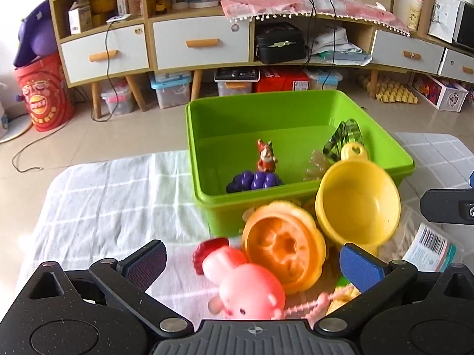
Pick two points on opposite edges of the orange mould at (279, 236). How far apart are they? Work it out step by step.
Real span ≈ 7.8 cm
Edges: (254, 213), (320, 275)
Span in the image = √((320 - 254)² + (275 - 213)²) = 91 px
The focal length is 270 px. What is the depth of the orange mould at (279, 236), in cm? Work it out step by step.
Depth = focal length × real span / span in the image = 270 × 7.8 / 91 = 23.1 cm
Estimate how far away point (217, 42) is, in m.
0.908
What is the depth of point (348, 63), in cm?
102.7
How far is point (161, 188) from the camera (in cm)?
32.7
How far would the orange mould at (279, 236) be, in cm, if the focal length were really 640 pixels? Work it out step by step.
Depth = focal length × real span / span in the image = 640 × 7.8 / 91 = 54.9 cm
